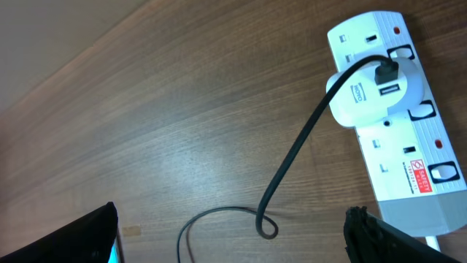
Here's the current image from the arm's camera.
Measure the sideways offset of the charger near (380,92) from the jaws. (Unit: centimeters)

Right 12.0 centimetres

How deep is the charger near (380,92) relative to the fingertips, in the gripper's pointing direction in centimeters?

11.6 centimetres

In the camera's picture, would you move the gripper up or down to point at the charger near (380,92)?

Up

